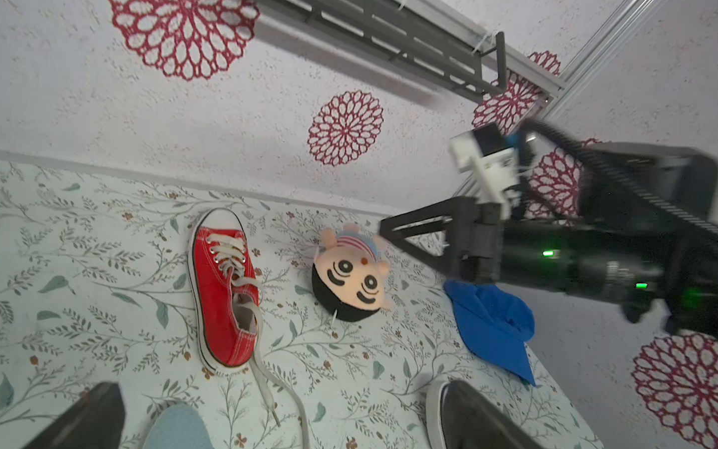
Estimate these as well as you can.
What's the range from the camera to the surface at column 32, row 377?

The camera is separated from the surface at column 32, row 377 by 27.1 centimeters.

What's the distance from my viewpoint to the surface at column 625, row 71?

From the look of it, the surface at column 625, row 71 is 81.9 centimeters from the camera.

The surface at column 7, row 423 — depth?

From the viewpoint of this photo, the surface at column 7, row 423 is 24.4 centimeters away.

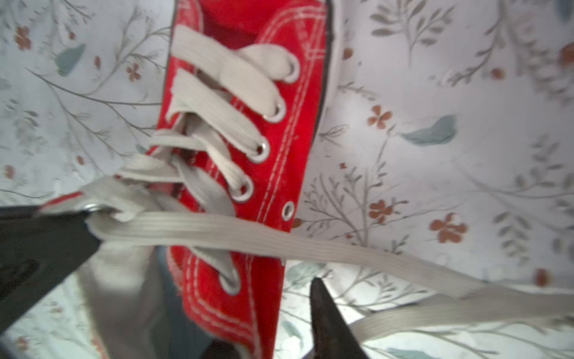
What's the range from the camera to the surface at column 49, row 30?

The camera is separated from the surface at column 49, row 30 by 15.5 centimeters.

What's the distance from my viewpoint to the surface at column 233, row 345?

From the look of it, the surface at column 233, row 345 is 6.0 centimeters from the camera.

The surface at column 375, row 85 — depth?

From the viewpoint of this photo, the surface at column 375, row 85 is 11.2 centimeters away.

